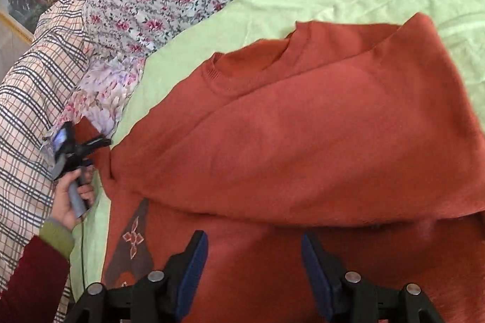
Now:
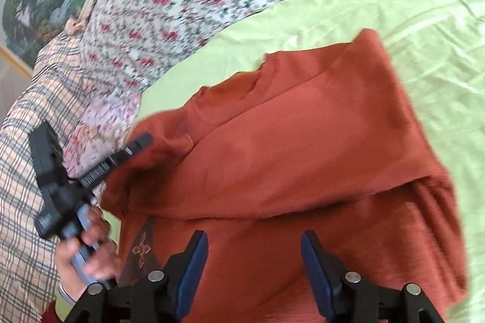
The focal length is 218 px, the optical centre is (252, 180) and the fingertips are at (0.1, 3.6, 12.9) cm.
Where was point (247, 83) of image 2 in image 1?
[271, 52]
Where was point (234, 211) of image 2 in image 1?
[244, 212]
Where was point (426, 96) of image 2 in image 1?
out of view
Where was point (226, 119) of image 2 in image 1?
[243, 92]
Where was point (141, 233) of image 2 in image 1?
[133, 219]
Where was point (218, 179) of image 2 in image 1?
[227, 166]
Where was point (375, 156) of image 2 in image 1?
[443, 167]
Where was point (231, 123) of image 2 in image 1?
[249, 97]
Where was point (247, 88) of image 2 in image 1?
[270, 58]
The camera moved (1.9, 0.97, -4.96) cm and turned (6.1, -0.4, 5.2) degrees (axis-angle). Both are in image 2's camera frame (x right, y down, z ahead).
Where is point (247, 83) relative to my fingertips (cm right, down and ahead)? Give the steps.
Match in image 1: (271, 52)
Lens distortion: too large to triangulate
Estimated depth ≈ 29.6 cm
Right of the camera ≈ -0.8 cm
Down from the camera ≈ -14.2 cm
From the fingertips = (right, down, depth) - fingertips = (-0.8, -14.2, 29.6) - (0.1, 3.6, 12.9) = (-0.9, -17.8, 16.7) cm
Is that point where the fingertips would close? no
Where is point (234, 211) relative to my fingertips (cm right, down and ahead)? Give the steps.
Match in image 1: (244, 212)
Lens distortion: small
Without the rotation = (244, 212) rotated by (-6.1, 0.4, -5.2) degrees = (249, 237)
Shift in y = 237 - 211 = 26 px
Pixels from centre = 237 - 180 = 57 px
Depth = (focal length · move down - pixels from centre · move ahead) / shift = (218 · 0.97 - 57 · (-4.96)) / 26 = (211.46 - (-282.72)) / 26 = 494.18 / 26 = 19.0 cm
Right of the camera = (x - centre x) · depth / focal length = (234 - 252) · 19.0 / 218 = -1.6 cm
Down from the camera = (y - centre y) · depth / focal length = (211 - 180) · 19.0 / 218 = 2.7 cm
From the fingertips = (right, down, depth) - fingertips = (-1.6, 2.7, 19.0) - (0.1, 3.6, 12.9) = (-1.7, -0.9, 6.1) cm
Is that point where the fingertips would close? no
